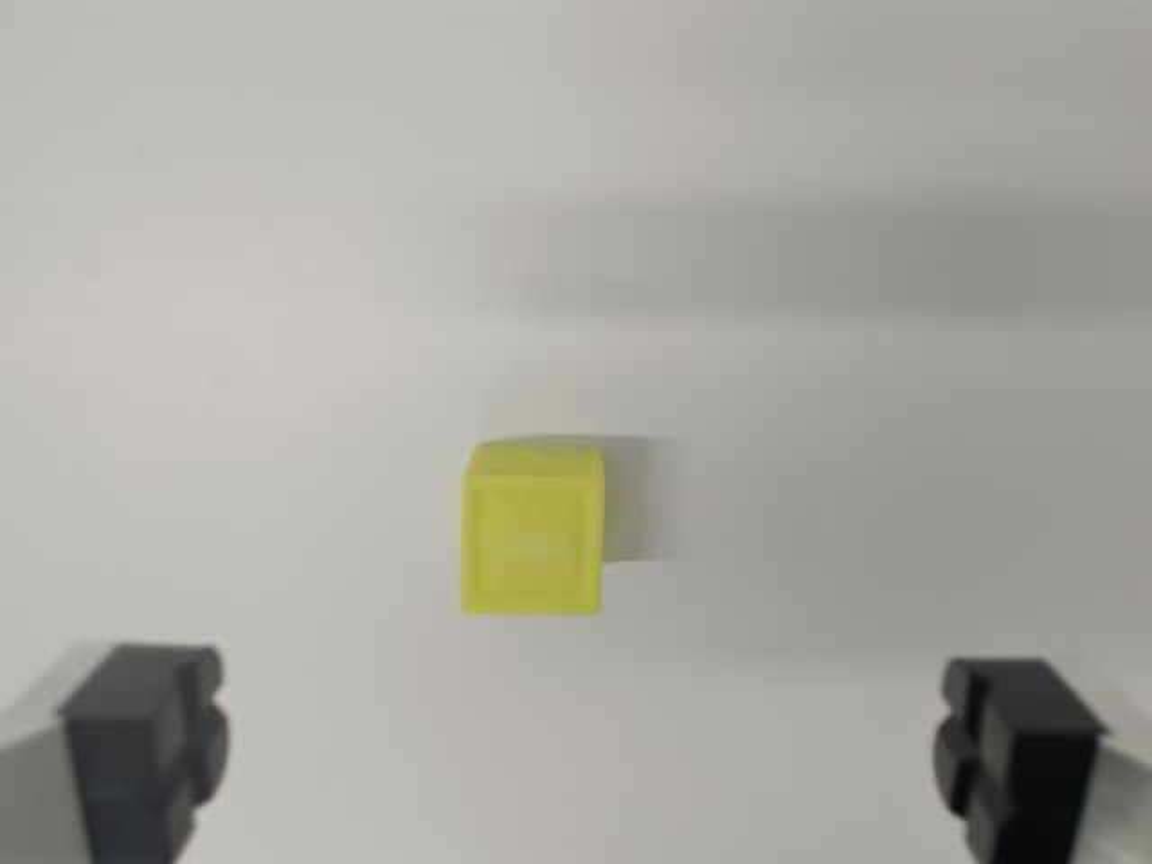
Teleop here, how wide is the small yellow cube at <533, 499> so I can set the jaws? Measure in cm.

5

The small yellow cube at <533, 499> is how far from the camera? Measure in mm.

341

